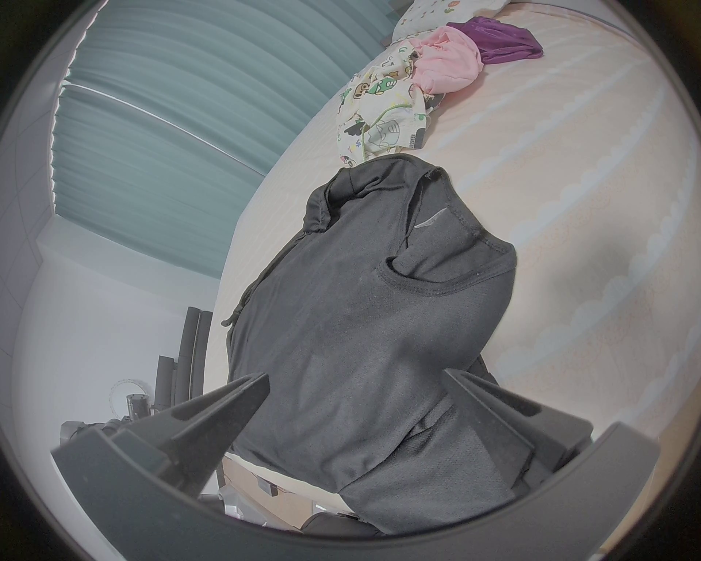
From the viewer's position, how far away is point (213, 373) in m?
0.58

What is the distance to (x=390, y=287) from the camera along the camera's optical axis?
0.17m

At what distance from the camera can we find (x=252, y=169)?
1.33m

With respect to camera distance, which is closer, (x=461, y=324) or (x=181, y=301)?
(x=461, y=324)

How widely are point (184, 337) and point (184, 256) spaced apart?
3.160 ft

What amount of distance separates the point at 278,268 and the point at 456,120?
0.39 metres

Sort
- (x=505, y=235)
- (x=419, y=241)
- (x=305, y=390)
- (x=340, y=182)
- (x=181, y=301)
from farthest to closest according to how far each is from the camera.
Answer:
1. (x=181, y=301)
2. (x=340, y=182)
3. (x=305, y=390)
4. (x=419, y=241)
5. (x=505, y=235)

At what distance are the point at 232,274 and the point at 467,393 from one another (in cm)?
89.8

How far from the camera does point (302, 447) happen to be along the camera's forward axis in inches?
7.41

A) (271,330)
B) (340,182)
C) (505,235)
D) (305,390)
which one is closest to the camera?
(505,235)

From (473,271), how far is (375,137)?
0.23 m

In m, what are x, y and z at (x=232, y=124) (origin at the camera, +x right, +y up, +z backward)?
(-0.857, 1.144, -0.984)

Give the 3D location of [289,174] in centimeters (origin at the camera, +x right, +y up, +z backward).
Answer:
(-22.4, 39.8, -62.8)

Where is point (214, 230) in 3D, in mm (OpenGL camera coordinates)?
(-1459, 549, -1738)

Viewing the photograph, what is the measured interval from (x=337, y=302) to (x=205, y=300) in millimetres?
2571

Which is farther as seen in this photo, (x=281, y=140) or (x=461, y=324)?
(x=281, y=140)

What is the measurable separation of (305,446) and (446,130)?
0.44m

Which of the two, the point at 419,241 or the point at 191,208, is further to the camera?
the point at 191,208

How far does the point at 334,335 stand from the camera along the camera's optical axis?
0.676ft

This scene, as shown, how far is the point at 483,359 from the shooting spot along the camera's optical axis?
10.8cm

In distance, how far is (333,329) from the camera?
210 mm

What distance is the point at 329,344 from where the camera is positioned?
207 mm

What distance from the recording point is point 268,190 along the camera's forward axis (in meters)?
0.81
